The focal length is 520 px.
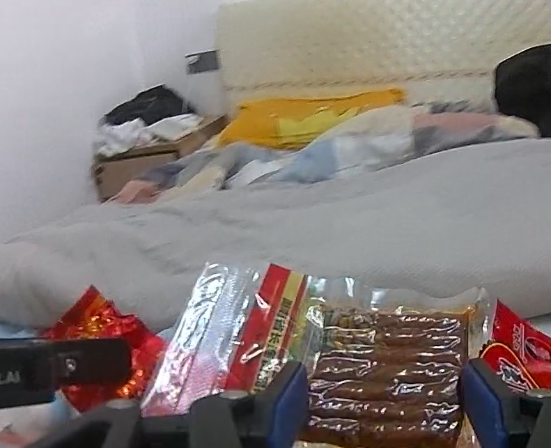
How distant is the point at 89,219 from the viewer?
106.9cm

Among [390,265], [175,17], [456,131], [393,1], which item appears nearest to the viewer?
[390,265]

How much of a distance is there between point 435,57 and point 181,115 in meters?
1.081

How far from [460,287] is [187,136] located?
153.6 cm

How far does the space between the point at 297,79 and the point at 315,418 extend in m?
1.969

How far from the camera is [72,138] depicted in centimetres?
192.6

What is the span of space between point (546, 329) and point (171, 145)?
5.232 ft

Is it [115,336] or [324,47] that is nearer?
[115,336]

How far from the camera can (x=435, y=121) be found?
1035mm

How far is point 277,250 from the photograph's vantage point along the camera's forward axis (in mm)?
812

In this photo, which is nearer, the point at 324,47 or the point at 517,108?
the point at 517,108

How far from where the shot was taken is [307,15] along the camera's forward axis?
1911 millimetres

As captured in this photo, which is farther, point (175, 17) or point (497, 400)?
point (175, 17)

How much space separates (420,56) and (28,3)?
1488 millimetres

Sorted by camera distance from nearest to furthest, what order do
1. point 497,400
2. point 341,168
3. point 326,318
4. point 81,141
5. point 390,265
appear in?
1. point 497,400
2. point 326,318
3. point 390,265
4. point 341,168
5. point 81,141

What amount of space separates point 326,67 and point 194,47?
656mm

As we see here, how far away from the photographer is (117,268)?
0.850 meters

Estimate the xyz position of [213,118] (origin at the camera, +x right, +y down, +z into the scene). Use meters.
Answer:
(-0.283, -0.461, 2.250)

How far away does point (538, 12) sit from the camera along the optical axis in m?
1.612

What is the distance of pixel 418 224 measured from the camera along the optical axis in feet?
2.592

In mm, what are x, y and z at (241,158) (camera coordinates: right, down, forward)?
(-97, -180, 1421)

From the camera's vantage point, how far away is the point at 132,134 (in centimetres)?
198.6

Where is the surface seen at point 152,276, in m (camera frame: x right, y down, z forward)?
(-0.201, 0.083, 0.821)
